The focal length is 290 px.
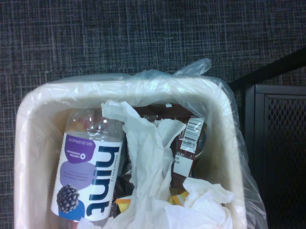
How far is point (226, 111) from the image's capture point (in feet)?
0.930

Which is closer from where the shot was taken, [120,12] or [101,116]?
[101,116]

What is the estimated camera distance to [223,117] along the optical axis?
0.283 m

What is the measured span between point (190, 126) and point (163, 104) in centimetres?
3.7

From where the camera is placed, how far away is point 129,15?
1.505ft

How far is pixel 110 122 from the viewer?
30.5cm

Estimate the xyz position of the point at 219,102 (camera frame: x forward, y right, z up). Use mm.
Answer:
(284, 62, 14)

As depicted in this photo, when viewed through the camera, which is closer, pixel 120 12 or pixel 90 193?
pixel 90 193

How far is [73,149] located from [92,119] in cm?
3.7

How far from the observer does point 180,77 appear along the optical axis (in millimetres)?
284

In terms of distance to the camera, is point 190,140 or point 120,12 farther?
point 120,12

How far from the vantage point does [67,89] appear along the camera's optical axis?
27.9 centimetres

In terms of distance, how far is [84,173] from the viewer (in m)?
0.297

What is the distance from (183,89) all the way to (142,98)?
0.041m

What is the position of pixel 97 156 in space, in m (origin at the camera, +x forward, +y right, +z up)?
(0.300, -0.062, -0.042)

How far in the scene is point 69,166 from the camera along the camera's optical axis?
0.979ft

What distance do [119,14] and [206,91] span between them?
0.810ft
